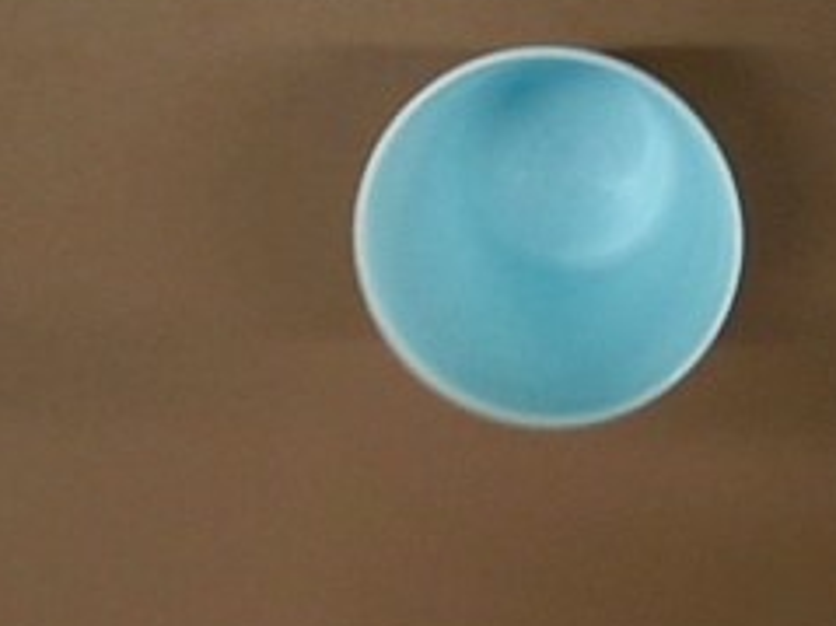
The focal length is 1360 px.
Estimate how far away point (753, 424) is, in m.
0.364
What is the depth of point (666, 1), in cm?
33.4
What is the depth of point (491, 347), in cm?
30.6
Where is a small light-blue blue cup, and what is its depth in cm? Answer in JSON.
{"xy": [547, 197], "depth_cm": 34.6}
